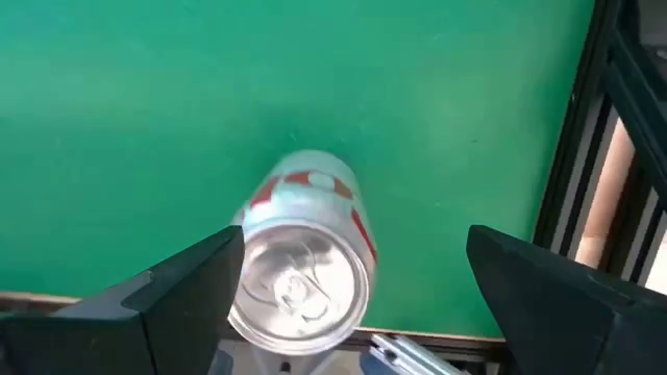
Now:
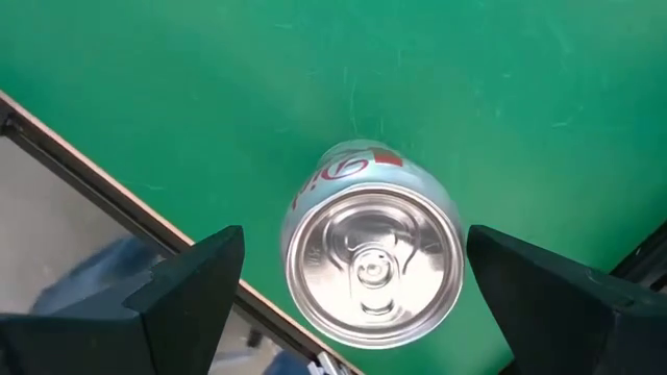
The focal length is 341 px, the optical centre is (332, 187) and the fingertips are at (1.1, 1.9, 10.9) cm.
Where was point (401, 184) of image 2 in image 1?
[290, 217]
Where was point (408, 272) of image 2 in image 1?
[321, 282]
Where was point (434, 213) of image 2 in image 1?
[323, 230]
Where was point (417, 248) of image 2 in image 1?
[315, 263]
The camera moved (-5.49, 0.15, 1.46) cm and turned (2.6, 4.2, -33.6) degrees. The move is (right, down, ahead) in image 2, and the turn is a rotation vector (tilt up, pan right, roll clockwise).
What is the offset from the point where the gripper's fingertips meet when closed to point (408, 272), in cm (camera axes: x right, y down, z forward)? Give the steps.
Same point in image 1: (321, 282)
Lens distortion: small
Without the rotation = (321, 282) rotated by (-2.6, -4.2, 33.6) degrees = (240, 269)
Shift in x = 240 - 408 = -168 px
Pixels from centre = 240 - 332 = -92 px
Depth = (focal length · move right - pixels from centre · move ahead) / shift = (341 · (-5.49) - (-92) · 1.46) / (-168) = (-1872.09 - (-134.32)) / (-168) = -1737.77 / (-168) = 10.3 cm
Right of the camera = (x - centre x) · depth / focal length = (408 - 332) · 10.3 / 341 = 2.3 cm
Down from the camera = (y - centre y) · depth / focal length = (272 - 187) · 10.3 / 341 = 2.6 cm
From the fingertips = (right, down, depth) - fingertips = (2.3, 2.6, 10.3) - (1.1, 1.9, 10.9) = (1.2, 0.7, -0.6) cm
Is that point where the fingertips would close? yes
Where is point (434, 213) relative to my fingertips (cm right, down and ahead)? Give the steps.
Same point in image 1: (323, 230)
Lens distortion: small
Without the rotation = (323, 230) rotated by (-2.6, -4.2, 33.6) degrees = (272, 226)
Shift in x = 272 - 434 = -162 px
Pixels from centre = 272 - 332 = -60 px
Depth = (focal length · move right - pixels from centre · move ahead) / shift = (341 · (-5.49) - (-60) · 1.46) / (-162) = (-1872.09 - (-87.6)) / (-162) = -1784.49 / (-162) = 11.0 cm
Right of the camera = (x - centre x) · depth / focal length = (434 - 332) · 11.0 / 341 = 3.3 cm
Down from the camera = (y - centre y) · depth / focal length = (213 - 187) · 11.0 / 341 = 0.8 cm
From the fingertips = (right, down, depth) - fingertips = (3.3, 0.8, 11.0) - (1.1, 1.9, 10.9) = (2.2, -1.1, 0.1) cm
Is that point where the fingertips would close? maybe
